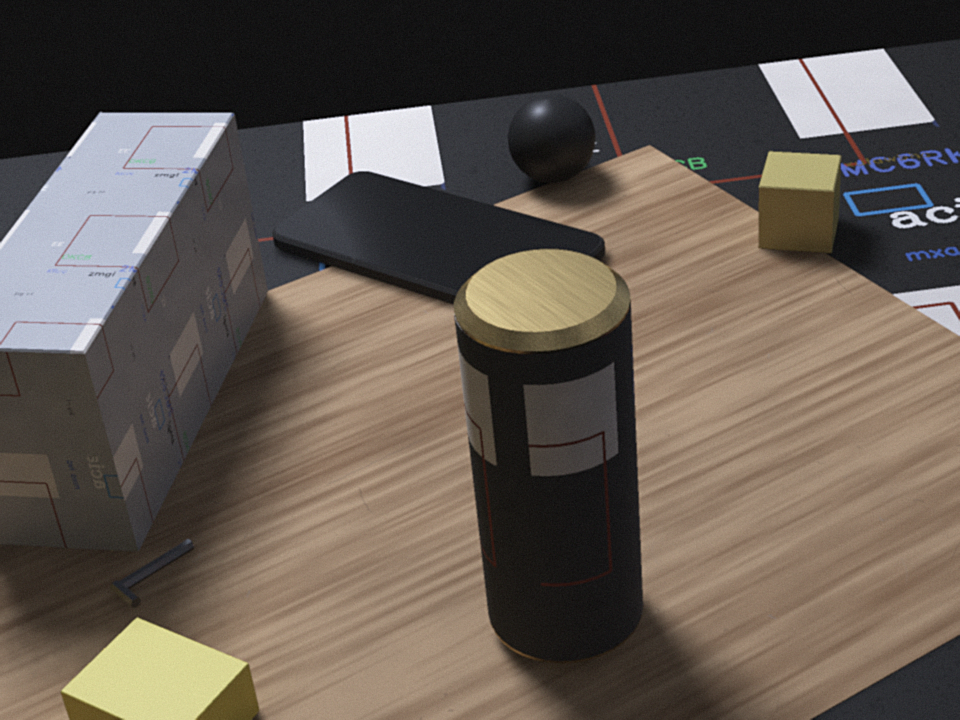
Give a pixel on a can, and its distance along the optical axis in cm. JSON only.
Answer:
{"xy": [553, 451], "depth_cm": 50.1}

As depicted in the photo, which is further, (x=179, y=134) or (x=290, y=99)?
(x=290, y=99)

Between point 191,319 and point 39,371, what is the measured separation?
0.099m

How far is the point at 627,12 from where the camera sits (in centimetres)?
108.5

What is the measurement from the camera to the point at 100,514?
0.614m

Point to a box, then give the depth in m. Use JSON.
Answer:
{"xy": [120, 324], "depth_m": 0.599}

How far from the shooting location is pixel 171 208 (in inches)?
25.46

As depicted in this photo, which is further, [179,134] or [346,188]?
[346,188]

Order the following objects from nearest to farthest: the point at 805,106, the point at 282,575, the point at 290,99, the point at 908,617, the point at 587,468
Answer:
the point at 587,468 < the point at 908,617 < the point at 282,575 < the point at 805,106 < the point at 290,99

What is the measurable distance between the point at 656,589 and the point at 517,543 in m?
0.078

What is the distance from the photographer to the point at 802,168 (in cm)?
74.8

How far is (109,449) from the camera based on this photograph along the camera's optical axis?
0.594 meters

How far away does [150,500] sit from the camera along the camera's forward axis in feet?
2.074

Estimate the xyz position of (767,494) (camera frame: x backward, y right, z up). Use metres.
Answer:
(-0.619, 0.106, -0.050)

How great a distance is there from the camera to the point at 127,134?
2.303ft

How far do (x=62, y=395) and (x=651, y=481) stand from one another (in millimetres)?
218

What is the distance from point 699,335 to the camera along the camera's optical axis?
0.706m

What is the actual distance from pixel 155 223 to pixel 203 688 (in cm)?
19.2

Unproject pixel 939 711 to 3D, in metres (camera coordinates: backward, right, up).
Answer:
(-0.528, 0.145, -0.111)
